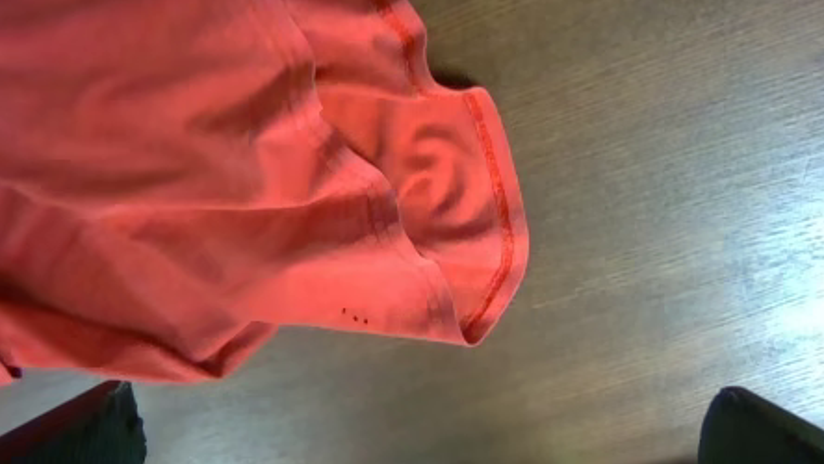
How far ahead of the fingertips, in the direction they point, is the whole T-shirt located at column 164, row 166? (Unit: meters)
0.229 m
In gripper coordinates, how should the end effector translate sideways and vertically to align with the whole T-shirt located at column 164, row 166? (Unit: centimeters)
14.1 cm left, 4.9 cm down
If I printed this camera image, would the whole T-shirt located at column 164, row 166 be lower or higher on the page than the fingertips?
higher
